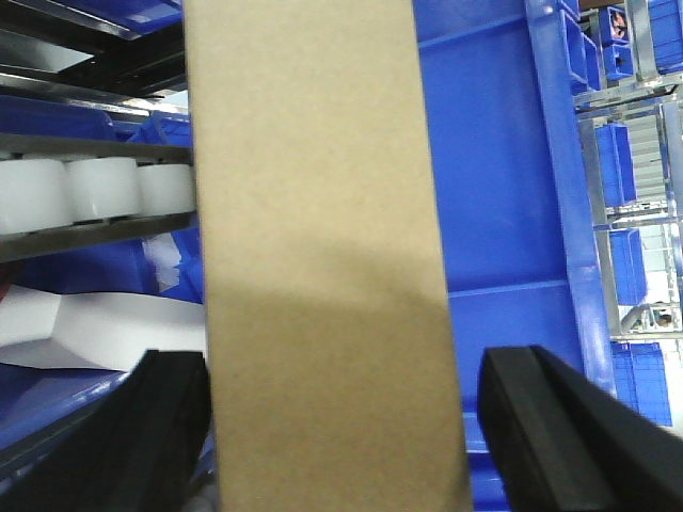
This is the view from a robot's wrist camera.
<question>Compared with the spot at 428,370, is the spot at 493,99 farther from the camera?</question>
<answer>Yes.</answer>
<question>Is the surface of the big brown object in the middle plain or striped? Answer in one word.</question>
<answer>Plain</answer>
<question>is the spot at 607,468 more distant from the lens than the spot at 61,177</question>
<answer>No.</answer>
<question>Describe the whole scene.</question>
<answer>A plain brown box-like object is held up close to the camera, with dark gripper fingers on either side of it near the bottom. Behind it are large blue containers, and some white items sit on the left. On the right, metal racks hold more blue bins.</answer>
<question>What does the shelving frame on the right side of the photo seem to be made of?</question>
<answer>It seems to be made of shiny metal.</answer>
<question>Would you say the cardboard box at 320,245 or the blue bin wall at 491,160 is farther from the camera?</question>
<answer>The blue bin wall.</answer>
